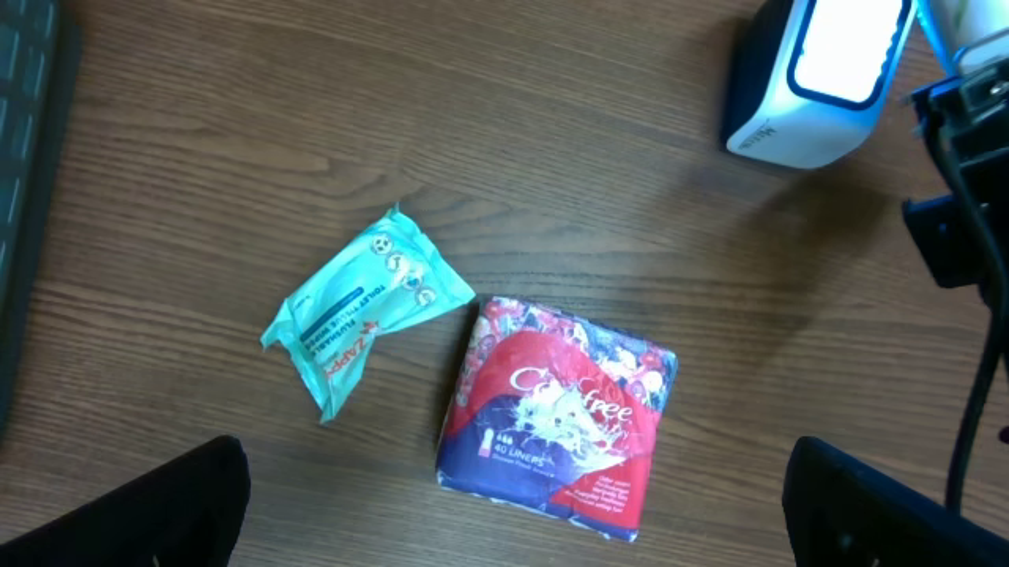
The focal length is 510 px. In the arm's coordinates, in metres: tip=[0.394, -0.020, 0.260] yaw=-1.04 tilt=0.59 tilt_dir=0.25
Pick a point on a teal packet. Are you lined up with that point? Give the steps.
Teal packet: pixel (387, 285)
Where the gripper would land: (433, 371)
Offset right in the picture ≈ -0.033 m
Offset up in the picture ≈ 0.055 m
Picture right, in the arm's axes = (cos(yaw), sin(yaw)) = (cos(-1.04), sin(-1.04)) = (0.506, -0.862)
Picture up, in the arm's axes = (-sin(yaw), cos(yaw)) = (0.862, 0.506)
Move = offset right * picture right + offset up * picture up = -0.033 * (0.506, -0.862) + 0.055 * (0.862, 0.506) = (0.031, 0.056) m
Target = tip + move = (0.394, -0.020) + (0.031, 0.056) = (0.425, 0.036) m
Length of the move = sqrt(0.031^2 + 0.056^2) = 0.064 m
Lined up (within 0.02 m)? 0.064 >= 0.02, so no
